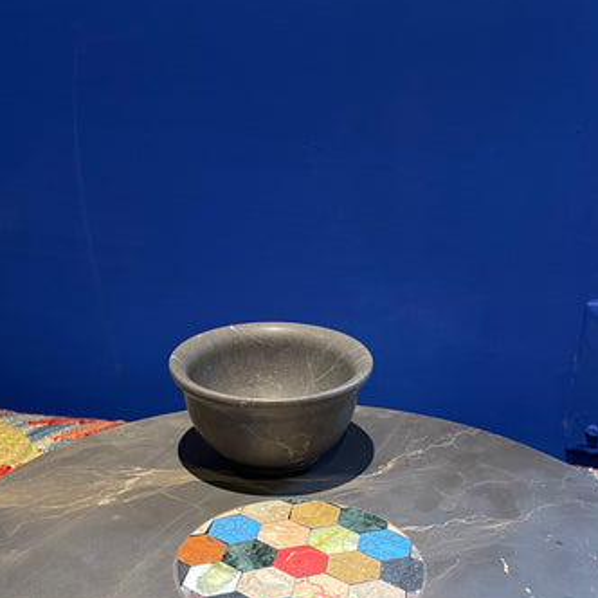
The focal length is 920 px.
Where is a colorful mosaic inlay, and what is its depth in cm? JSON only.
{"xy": [299, 570], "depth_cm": 40.1}
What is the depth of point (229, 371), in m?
0.518
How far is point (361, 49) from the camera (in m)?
0.582
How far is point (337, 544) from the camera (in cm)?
41.6
